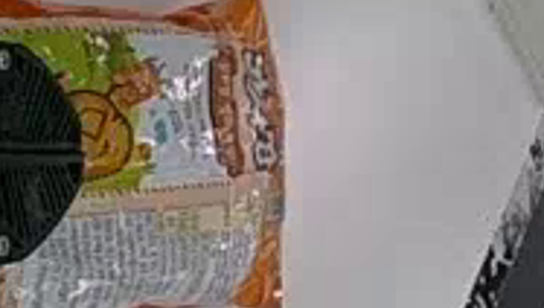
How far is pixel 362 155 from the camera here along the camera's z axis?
17.92 inches

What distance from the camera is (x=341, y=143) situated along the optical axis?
44.0 cm

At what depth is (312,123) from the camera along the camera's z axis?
1.379 feet

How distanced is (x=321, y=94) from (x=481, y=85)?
0.655 ft

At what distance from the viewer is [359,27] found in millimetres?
445

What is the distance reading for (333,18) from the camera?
42.7 centimetres

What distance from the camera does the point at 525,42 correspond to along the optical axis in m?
0.575

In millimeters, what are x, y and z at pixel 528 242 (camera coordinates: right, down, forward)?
(892, 310, 2197)

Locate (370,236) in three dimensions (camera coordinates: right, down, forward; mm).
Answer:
(73, 61, 467)

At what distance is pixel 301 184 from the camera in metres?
0.416

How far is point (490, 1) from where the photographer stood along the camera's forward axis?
1.801ft

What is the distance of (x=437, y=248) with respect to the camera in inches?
20.63

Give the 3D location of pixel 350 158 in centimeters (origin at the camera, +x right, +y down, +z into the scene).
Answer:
(5.5, 0.3, 44.7)
